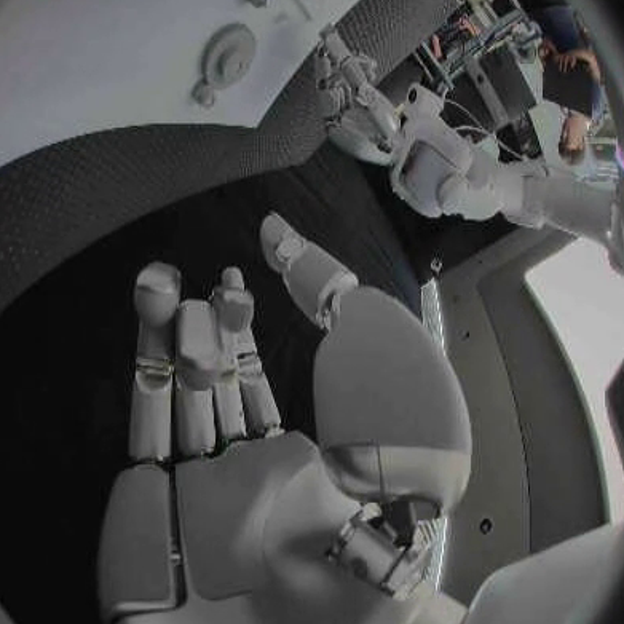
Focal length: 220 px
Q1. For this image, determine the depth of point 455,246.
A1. About 291.7 centimeters from the camera.

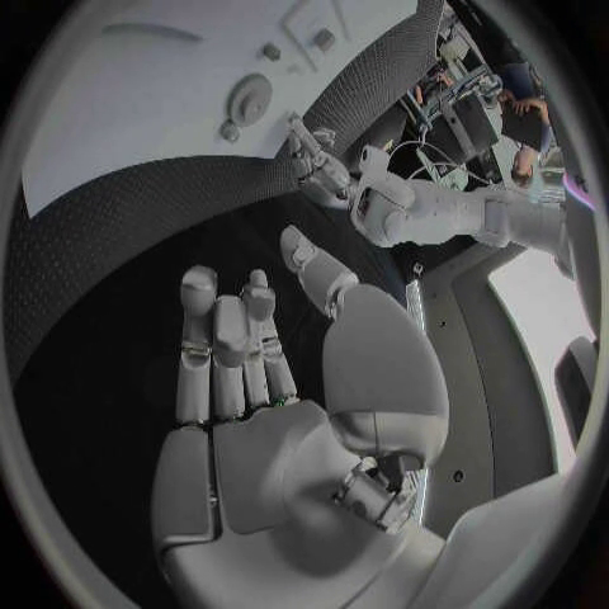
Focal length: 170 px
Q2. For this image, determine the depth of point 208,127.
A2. About 14.5 centimeters from the camera.

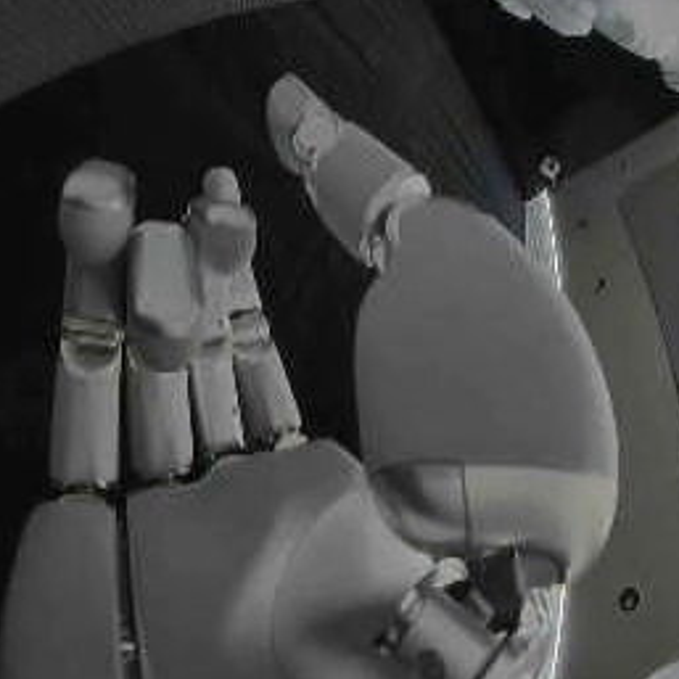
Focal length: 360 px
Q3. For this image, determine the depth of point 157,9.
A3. About 25.0 centimeters from the camera.

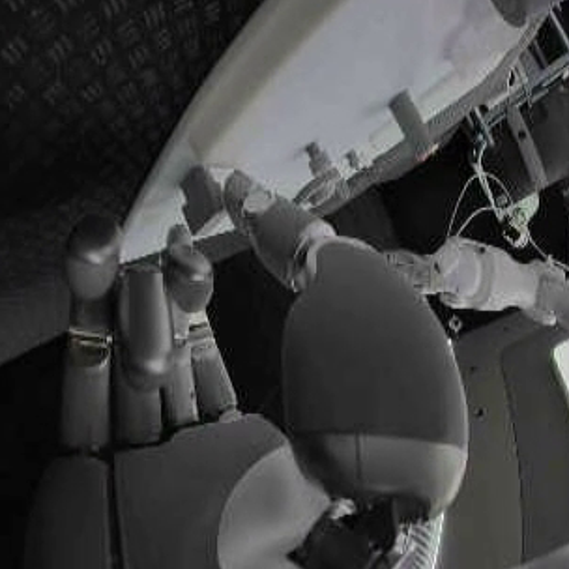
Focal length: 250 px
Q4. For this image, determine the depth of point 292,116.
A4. About 10.0 centimeters from the camera.

